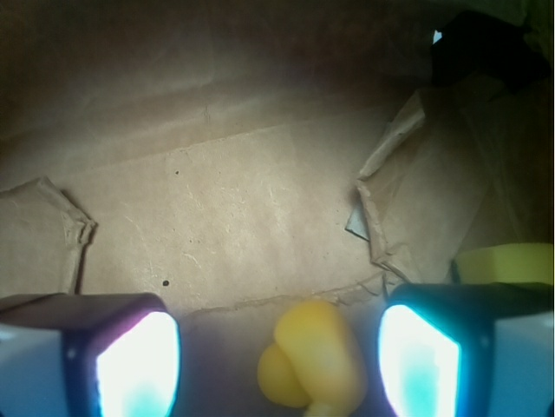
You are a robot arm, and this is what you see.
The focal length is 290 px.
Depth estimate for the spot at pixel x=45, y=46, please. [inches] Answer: 3.4
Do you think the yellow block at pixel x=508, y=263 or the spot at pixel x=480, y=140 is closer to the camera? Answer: yellow block at pixel x=508, y=263
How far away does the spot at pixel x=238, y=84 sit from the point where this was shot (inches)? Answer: 4.3
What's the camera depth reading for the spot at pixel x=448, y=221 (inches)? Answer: 3.9
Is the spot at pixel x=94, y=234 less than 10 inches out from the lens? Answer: yes
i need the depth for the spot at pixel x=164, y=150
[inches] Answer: 4.3
